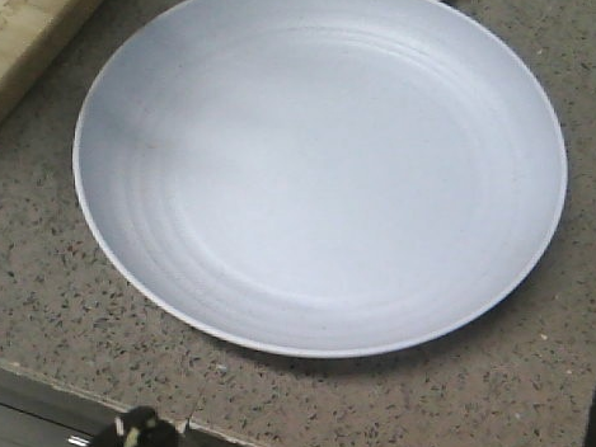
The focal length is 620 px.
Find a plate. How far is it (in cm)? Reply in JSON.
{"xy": [322, 169], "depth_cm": 31.8}
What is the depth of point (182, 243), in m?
0.288
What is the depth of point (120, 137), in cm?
30.1
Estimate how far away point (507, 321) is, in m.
0.287
